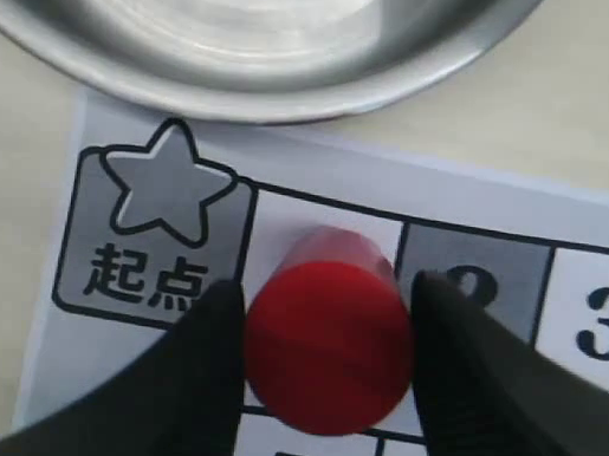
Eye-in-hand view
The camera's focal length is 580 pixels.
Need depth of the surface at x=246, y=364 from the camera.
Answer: approximately 112 millimetres
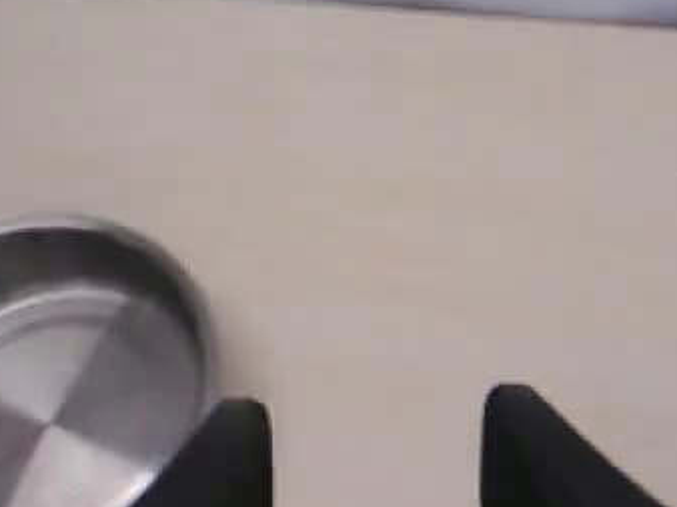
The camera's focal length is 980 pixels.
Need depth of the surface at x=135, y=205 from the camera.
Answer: approximately 526 millimetres
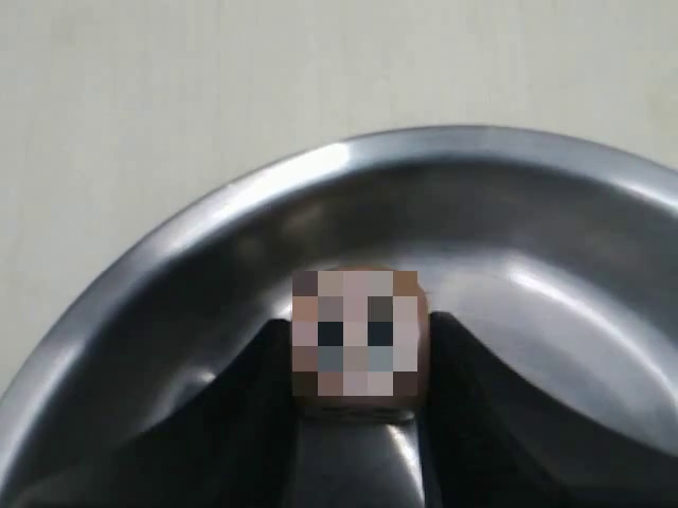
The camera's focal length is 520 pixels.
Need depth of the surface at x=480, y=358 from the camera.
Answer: approximately 92 millimetres
